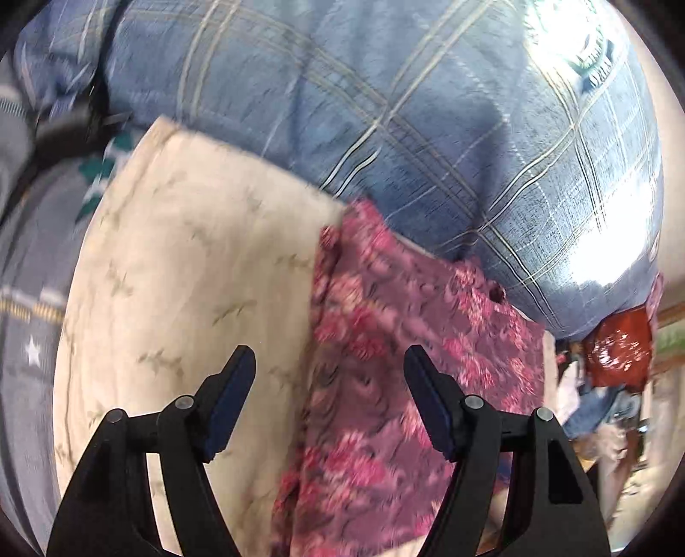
Q1. Say the depth of the cream cloth seen at (184,274). (Unit: inches)
Don't guess: give "not visible" if it isn't shown.
A1. 5.9

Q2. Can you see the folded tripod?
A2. no

Q3. Between the spot at (441,229) and the spot at (415,95), which is at greater depth?
A3. spot at (441,229)

Q4. Find a blue plaid bedcover. Give the pixel, then the depth in inches. Don't guess: give "not visible" if it isn't shown.
A4. (407,120), 7.1 in

